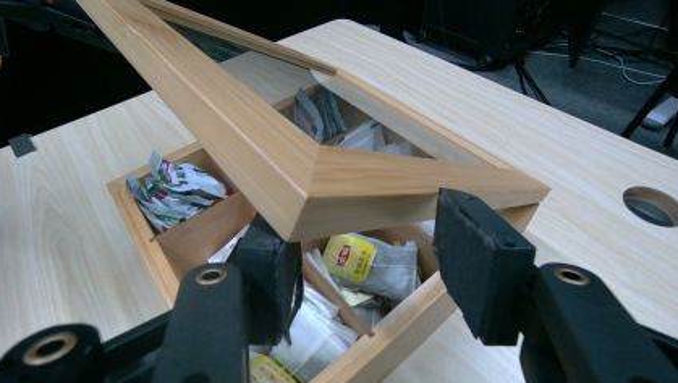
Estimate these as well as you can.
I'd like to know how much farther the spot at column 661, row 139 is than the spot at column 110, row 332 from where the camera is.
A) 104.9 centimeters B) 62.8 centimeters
A
